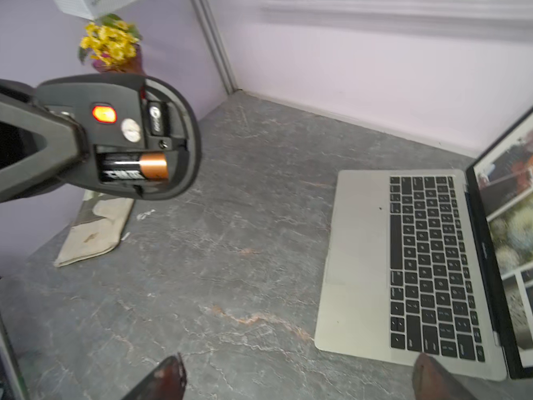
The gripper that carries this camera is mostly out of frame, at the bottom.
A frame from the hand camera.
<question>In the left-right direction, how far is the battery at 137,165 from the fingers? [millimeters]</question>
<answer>left: 82</answer>
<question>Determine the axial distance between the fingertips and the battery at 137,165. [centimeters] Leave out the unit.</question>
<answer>7.1</answer>
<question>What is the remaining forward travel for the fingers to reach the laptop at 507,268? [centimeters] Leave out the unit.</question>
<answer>21.4</answer>
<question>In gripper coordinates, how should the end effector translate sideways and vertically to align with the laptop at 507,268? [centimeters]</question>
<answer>right: 25.9 and down: 11.1</answer>
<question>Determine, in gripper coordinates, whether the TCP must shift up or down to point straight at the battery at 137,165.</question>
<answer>up</answer>
